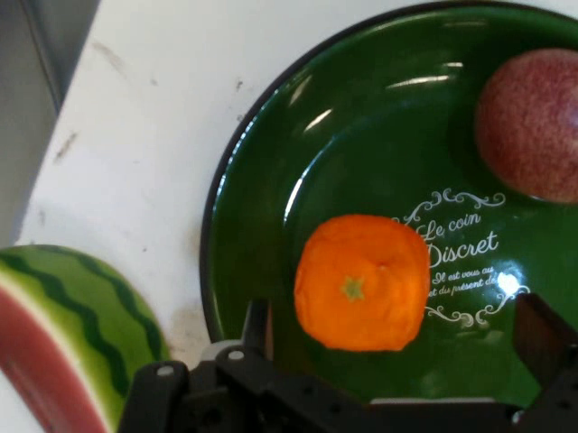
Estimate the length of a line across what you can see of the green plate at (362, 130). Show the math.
True span: about 15.6 cm
Edges: (208, 203), (546, 203)
Span in the image = 546 - 208 = 338 px
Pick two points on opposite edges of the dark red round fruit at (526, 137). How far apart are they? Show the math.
True span: about 5.6 cm
Edges: (526, 52), (526, 194)
Span in the image = 194 - 52 = 142 px
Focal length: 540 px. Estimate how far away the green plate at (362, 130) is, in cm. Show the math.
Distance from the camera = focal length * true span / span in the image = 540 * 15.6 / 338 = 24.9 cm
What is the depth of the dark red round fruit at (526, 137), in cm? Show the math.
Distance from the camera = focal length * true span / span in the image = 540 * 5.6 / 142 = 21.3 cm
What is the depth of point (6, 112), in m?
0.531
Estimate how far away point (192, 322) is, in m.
0.276
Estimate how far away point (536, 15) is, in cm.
23.4
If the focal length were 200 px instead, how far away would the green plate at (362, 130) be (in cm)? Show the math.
Distance from the camera = focal length * true span / span in the image = 200 * 15.6 / 338 = 9.2 cm
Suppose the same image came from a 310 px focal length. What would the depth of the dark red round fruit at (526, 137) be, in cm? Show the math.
Distance from the camera = focal length * true span / span in the image = 310 * 5.6 / 142 = 12.2 cm
